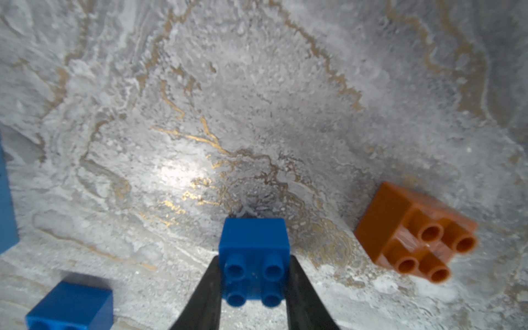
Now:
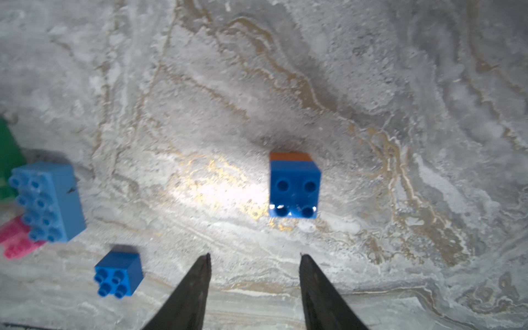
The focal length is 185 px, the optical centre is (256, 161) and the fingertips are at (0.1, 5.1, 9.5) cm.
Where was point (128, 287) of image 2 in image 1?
out of view
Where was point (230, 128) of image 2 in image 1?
[324, 120]
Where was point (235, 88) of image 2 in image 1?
[358, 47]
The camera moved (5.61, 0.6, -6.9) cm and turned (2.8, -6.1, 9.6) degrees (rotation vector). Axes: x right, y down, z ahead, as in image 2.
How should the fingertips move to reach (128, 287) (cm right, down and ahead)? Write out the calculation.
In image 1: out of view, so can't triangulate
Depth ≈ 17.6 cm
Right of the camera ≈ -12.1 cm
Down from the camera ≈ 11.2 cm
From the fingertips = (right, down, depth) - fingertips = (-12.1, 11.2, 17.6) - (0.1, 5.1, 9.5) = (-12.2, 6.1, 8.1) cm
Would the fingertips close on that exact spot? no
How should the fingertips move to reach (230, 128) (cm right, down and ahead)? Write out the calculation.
In image 1: (324, 120)
Lens distortion: small
Without the rotation = (324, 120) rotated by (-2.8, 6.1, -9.6) degrees = (339, 115)
Shift in x = 339 - 230 = 109 px
Pixels from centre = 339 - 256 = 83 px
Depth = (focal length × move right - pixels from centre × move ahead) / shift = (185 × 5.61 - 83 × (-6.9)) / 109 = (1037.85 - (-572.7)) / 109 = 1610.55 / 109 = 14.8 cm
Right of the camera ≈ -2.0 cm
Down from the camera ≈ -2.4 cm
From the fingertips = (right, down, depth) - fingertips = (-2.0, -2.4, 14.8) - (0.1, 5.1, 9.5) = (-2.1, -7.5, 5.3) cm
Would the fingertips close on that exact spot? no
